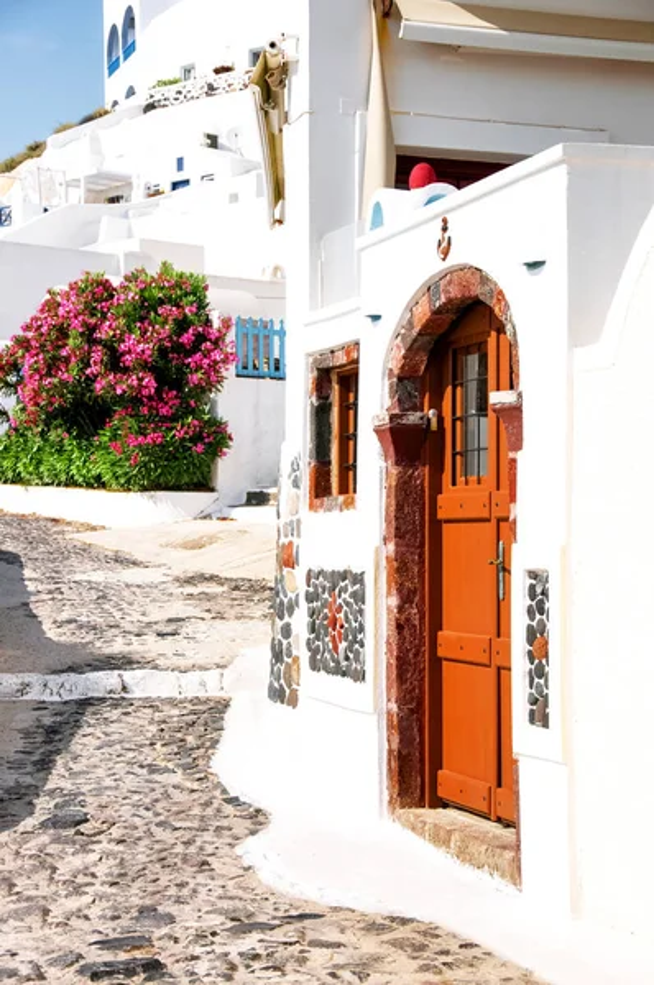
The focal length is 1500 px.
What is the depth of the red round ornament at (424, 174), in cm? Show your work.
Endpoints: (408, 178), (437, 178)
True size ≈ 18.0 cm
Size in pixels = 437 - 408 = 29 px
Depth = focal length * true size / size in pixels = 1500 * 18.0 / 29 = 931.0 cm
